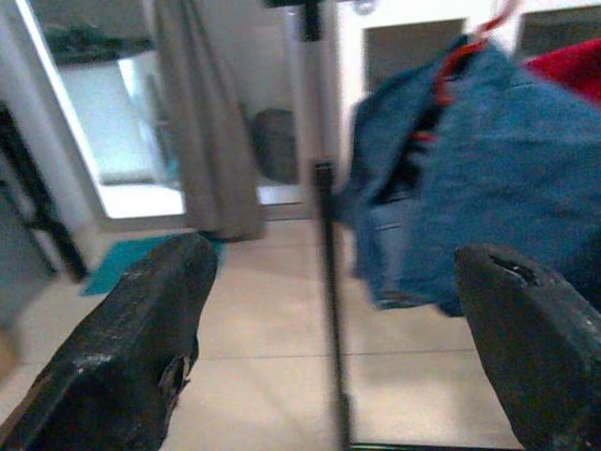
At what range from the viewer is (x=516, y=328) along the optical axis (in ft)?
0.247

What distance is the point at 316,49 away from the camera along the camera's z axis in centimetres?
33.7

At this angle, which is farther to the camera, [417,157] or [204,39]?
[204,39]

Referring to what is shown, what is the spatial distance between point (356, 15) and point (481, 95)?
25.37 inches

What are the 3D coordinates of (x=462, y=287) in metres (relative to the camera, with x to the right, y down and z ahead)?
(0.040, 0.016, 0.098)

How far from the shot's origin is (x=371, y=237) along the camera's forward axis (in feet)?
1.482

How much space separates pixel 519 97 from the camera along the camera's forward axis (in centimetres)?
32.7

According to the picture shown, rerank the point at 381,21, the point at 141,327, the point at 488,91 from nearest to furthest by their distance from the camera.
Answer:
the point at 141,327, the point at 488,91, the point at 381,21

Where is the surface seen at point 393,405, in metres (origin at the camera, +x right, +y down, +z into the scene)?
(0.212, 0.432, 0.917)

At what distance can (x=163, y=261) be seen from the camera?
7.9 cm

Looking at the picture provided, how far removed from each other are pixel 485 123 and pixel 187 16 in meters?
0.993

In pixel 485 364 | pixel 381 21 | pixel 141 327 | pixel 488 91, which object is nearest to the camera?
pixel 141 327

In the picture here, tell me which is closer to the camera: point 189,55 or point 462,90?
point 462,90

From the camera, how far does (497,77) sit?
335 millimetres

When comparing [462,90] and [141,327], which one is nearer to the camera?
[141,327]

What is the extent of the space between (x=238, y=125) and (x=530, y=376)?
122.6 centimetres

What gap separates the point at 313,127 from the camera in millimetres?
386

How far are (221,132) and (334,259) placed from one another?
0.859 m

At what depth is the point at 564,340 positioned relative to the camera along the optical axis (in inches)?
2.44

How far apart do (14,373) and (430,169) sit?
1.229 metres

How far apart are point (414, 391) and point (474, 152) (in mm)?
776

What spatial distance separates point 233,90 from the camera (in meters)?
1.179

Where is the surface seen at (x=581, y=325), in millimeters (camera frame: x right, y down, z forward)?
(45, 16, 62)
